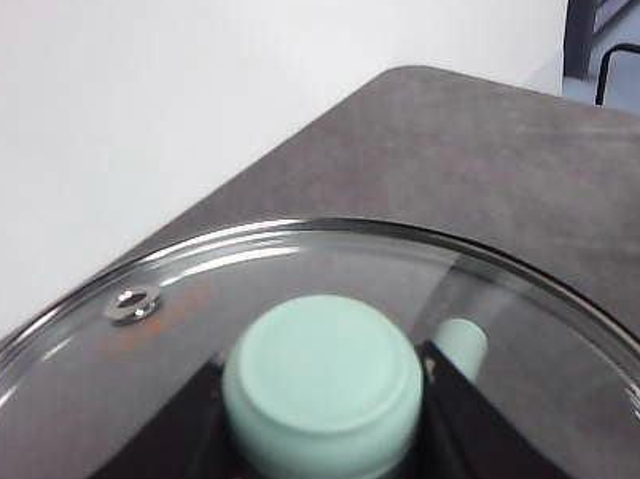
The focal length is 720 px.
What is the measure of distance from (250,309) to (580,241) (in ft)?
1.88

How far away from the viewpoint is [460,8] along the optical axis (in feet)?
3.59

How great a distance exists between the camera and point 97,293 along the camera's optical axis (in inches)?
6.78

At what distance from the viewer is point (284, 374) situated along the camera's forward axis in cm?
10.7

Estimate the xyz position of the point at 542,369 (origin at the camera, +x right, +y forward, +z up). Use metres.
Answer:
(0.050, 0.166, -0.030)

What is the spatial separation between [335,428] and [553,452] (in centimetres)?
7.3

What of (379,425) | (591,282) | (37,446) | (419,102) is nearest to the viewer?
(379,425)

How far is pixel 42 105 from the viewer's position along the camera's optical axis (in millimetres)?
589

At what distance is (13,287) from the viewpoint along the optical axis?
0.63 meters

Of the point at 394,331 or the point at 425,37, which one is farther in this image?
the point at 425,37

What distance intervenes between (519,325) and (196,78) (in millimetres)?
599

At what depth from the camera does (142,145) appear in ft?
2.26

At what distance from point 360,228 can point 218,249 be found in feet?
0.12

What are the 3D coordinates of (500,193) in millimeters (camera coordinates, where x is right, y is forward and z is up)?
(189, 752, 48)

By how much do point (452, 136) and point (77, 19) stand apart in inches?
17.54

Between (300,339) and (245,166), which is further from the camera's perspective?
(245,166)

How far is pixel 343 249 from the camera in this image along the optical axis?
0.18 meters

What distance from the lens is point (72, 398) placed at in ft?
0.52

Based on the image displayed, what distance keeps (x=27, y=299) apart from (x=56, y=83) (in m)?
0.20

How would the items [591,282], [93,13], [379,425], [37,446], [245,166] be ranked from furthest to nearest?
1. [245,166]
2. [591,282]
3. [93,13]
4. [37,446]
5. [379,425]

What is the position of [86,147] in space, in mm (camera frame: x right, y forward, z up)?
(-207, 640, 82)

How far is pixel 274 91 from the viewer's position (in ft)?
2.69
